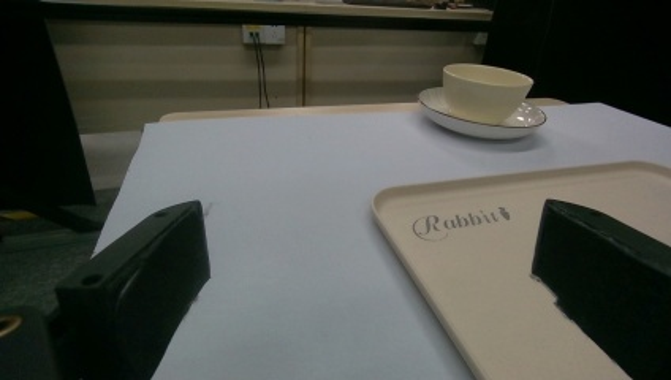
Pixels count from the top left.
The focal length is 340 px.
Tell me which of the spot at column 423, row 34 and the spot at column 105, row 54 is more distant from the lens. The spot at column 423, row 34
Could you tell me how far apart the spot at column 412, row 27 and the spot at column 68, row 116 really are in feet? Write numbers in words. Four feet
what depth is the spot at column 68, row 116 at
Give it in feet. Write numbers in words. Three feet
Judge whether the spot at column 439, row 75 lies more than 8 feet away from the camera. No
